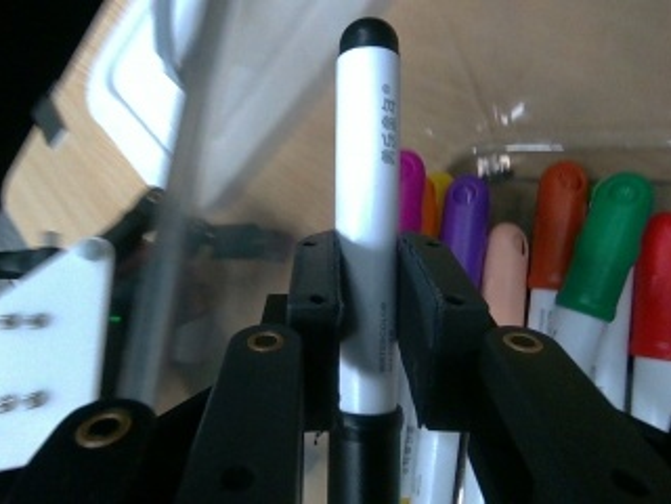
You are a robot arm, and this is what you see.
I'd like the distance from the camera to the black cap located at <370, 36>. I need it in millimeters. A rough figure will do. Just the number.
98
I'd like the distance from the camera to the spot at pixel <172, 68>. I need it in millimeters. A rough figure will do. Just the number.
276
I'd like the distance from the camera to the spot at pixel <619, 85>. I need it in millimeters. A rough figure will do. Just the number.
179
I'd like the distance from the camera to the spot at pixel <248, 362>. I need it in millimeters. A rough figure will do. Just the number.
67
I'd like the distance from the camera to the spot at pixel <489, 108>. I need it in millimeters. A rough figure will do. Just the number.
200
